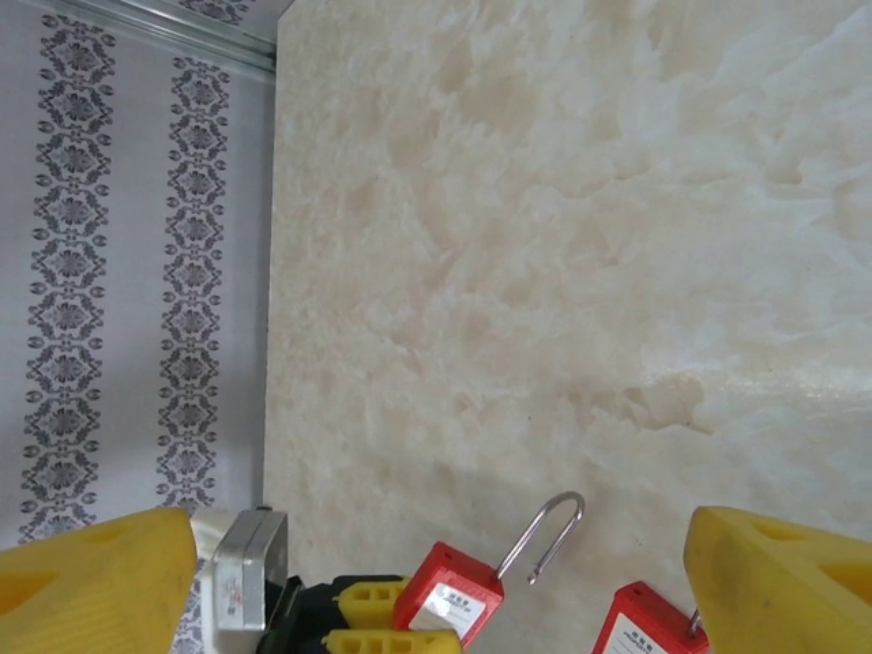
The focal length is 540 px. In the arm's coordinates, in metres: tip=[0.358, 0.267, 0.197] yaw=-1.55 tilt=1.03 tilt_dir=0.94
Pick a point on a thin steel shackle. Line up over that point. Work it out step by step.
Thin steel shackle: pixel (567, 496)
Spot straight below the gripper: (821, 450)
Error right in the picture ≈ -0.123 m
Error up in the picture ≈ -0.035 m
Picture right, in the arm's axes = (cos(yaw), sin(yaw)) = (cos(-1.55), sin(-1.55)) = (0.021, -1.000)
Picture up, in the arm's axes = (-sin(yaw), cos(yaw)) = (1.000, 0.021)
Move = error right × picture right + error up × picture up = -0.123 × (0.021, -1.000) + (-0.035) × (1.000, 0.021) = (-0.038, 0.122) m
Goal = tip + move = (0.358, 0.267) + (-0.038, 0.122) = (0.320, 0.389) m
Length of the move = √((-0.038)² + 0.122²) = 0.128 m
Lined up to begin with (within 0.02 m)? 0.128 ≥ 0.02, so no
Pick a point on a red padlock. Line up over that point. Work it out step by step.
Red padlock: pixel (455, 592)
Spot straight below the gripper: (821, 450)
Error right in the picture ≈ -0.130 m
Error up in the picture ≈ -0.072 m
Picture right, in the arm's axes = (cos(yaw), sin(yaw)) = (cos(-1.55), sin(-1.55)) = (0.021, -1.000)
Picture up, in the arm's axes = (-sin(yaw), cos(yaw)) = (1.000, 0.021)
Move = error right × picture right + error up × picture up = -0.130 × (0.021, -1.000) + (-0.072) × (1.000, 0.021) = (-0.075, 0.128) m
Goal = tip + move = (0.358, 0.267) + (-0.075, 0.128) = (0.283, 0.395) m
Length of the move = √((-0.075)² + 0.128²) = 0.148 m
Lined up to begin with (within 0.02 m)? 0.148 ≥ 0.02, so no
